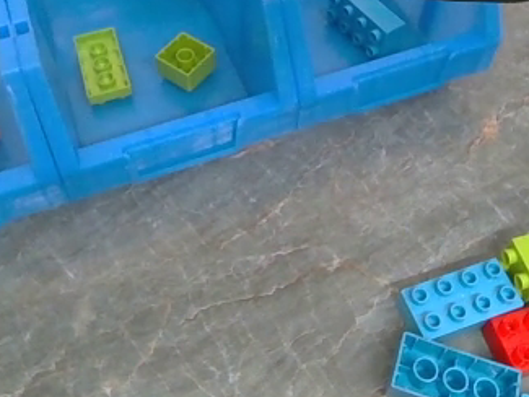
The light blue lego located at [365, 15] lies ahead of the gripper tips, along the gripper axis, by 40 centimetres.
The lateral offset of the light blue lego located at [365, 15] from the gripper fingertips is 8 centimetres right.
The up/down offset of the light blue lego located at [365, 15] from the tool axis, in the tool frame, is 6 centimetres down.
